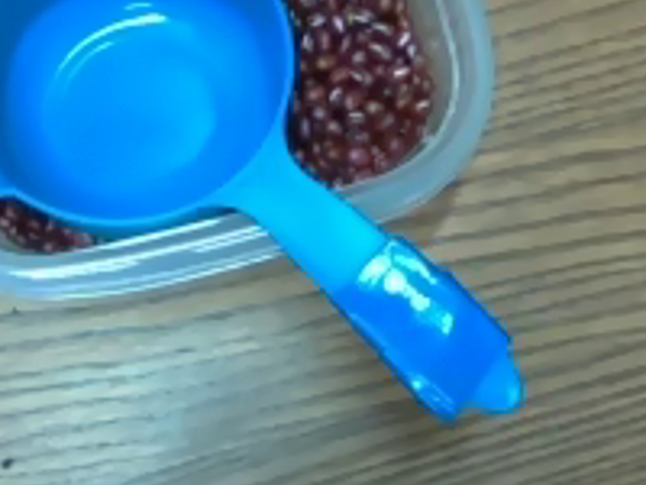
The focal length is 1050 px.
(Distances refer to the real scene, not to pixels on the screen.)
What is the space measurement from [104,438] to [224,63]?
120 millimetres

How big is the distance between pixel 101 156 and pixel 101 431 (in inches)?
3.39

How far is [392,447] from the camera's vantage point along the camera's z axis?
33.2 centimetres

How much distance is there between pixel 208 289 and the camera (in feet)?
1.09

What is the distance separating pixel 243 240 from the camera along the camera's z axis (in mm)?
265

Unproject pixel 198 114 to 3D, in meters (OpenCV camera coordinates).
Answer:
(-0.036, -0.037, 0.305)

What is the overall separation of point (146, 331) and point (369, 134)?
95 millimetres

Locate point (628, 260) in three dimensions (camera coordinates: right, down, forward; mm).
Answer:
(101, 6, 345)

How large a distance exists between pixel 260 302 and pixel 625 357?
0.12 m

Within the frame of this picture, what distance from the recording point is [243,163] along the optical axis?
10.29 inches

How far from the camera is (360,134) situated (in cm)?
29.9

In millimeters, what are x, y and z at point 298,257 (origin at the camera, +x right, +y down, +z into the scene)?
(-6, 3, 258)

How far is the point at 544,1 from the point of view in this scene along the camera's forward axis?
35.4 centimetres

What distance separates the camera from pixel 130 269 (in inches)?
10.32

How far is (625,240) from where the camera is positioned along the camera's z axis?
346 mm

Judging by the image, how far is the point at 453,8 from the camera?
0.28m

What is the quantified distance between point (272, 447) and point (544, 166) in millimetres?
127
